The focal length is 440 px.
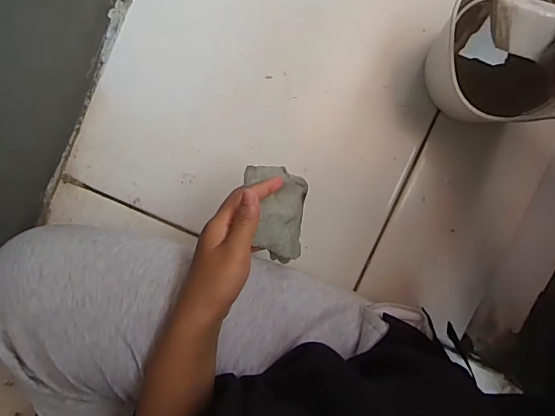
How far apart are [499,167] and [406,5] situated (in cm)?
22.7

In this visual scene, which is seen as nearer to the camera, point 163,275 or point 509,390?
point 163,275

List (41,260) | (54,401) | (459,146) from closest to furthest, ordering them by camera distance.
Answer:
(41,260)
(54,401)
(459,146)

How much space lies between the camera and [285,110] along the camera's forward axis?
0.542 m

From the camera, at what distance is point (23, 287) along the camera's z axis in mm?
357

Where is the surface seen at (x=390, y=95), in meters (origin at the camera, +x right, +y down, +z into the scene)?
(0.138, -0.137, 0.537)

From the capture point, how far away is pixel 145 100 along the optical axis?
0.546 m

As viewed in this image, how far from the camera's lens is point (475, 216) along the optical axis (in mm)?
549

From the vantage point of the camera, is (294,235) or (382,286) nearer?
(294,235)

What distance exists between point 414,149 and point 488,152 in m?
0.089

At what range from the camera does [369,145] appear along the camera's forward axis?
0.544 m

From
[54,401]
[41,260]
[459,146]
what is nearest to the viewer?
[41,260]

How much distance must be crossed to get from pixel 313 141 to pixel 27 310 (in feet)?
1.161

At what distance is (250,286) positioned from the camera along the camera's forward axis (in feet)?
1.382

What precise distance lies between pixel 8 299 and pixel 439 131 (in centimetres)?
48.8

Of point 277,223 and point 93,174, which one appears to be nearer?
point 277,223

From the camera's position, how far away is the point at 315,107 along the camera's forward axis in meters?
0.540

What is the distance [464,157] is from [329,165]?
16.7cm

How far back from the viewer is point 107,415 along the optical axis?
0.421 metres

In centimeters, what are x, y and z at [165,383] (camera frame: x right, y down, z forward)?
(-8.8, 13.8, 34.5)

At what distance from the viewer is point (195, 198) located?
21.76 inches

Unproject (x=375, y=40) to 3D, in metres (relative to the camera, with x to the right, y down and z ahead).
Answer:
(0.120, -0.205, 0.537)

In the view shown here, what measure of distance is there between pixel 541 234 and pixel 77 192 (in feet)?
1.914
